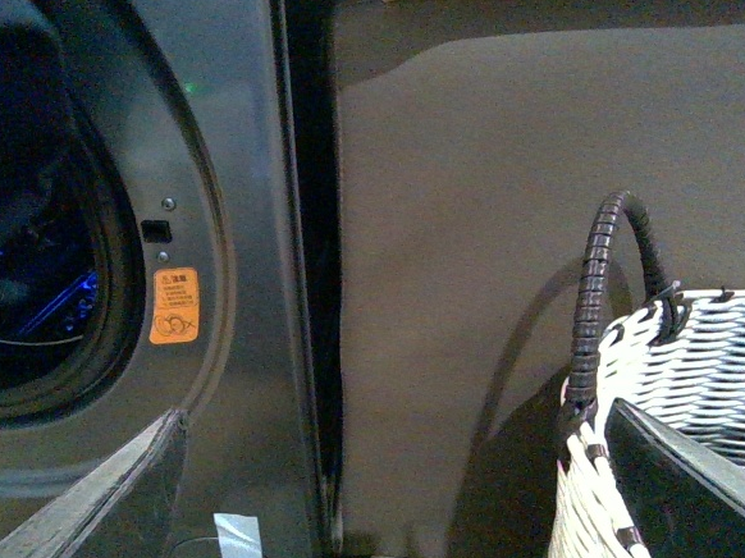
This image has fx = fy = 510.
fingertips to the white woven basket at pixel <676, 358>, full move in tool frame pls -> 8.4 inches to the right / 5.1 inches down / 7.7 inches forward
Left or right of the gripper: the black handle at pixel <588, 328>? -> Right
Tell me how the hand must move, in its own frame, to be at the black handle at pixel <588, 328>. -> 3.7 inches to the right / 1.8 inches down / 4.0 inches forward
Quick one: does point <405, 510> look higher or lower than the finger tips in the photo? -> Lower
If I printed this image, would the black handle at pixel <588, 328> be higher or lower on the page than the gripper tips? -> Higher
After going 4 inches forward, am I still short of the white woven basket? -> Yes
